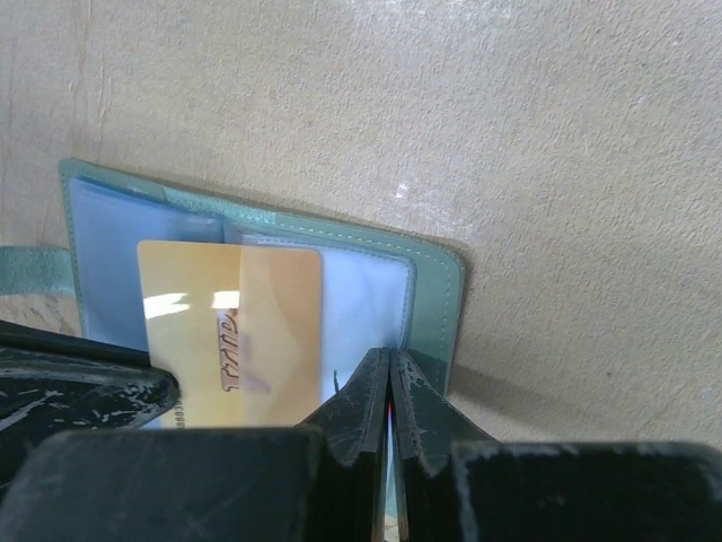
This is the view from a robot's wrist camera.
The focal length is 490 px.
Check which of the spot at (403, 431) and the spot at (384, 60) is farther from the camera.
the spot at (384, 60)
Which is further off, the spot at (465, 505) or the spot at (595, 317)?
the spot at (595, 317)
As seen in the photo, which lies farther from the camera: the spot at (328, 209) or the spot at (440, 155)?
the spot at (328, 209)
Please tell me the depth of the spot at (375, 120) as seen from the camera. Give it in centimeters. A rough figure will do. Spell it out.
thirteen centimetres
